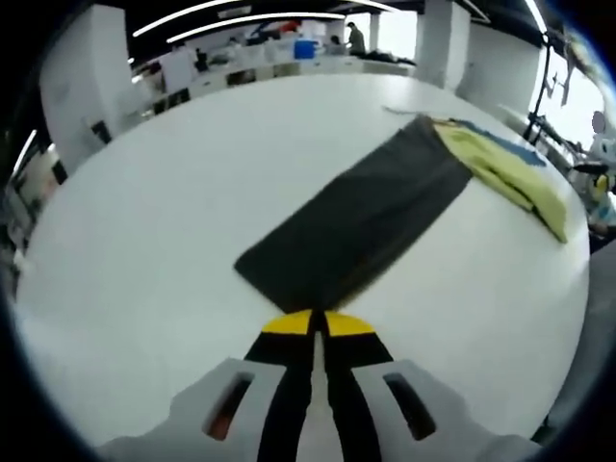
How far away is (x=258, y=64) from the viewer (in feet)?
5.050

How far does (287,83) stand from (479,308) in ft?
2.675

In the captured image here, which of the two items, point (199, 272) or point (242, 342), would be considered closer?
point (242, 342)

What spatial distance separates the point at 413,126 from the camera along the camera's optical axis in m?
0.331

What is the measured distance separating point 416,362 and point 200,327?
0.155 metres

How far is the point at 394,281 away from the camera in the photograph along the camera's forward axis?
14.5 centimetres

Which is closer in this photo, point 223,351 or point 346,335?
point 346,335

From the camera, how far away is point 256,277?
0.485ft

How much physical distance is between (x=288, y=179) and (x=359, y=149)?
0.115 meters

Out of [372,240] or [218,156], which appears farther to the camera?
[218,156]

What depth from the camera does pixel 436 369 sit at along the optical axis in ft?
0.318

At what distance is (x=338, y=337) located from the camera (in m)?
0.084

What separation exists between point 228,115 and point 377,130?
339 mm

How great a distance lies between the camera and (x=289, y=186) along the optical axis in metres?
0.218

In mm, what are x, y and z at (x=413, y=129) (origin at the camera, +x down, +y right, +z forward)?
(-183, 183, 321)

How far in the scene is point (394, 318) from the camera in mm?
126

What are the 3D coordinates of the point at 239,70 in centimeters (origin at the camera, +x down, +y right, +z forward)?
(-156.7, -77.0, 150.1)
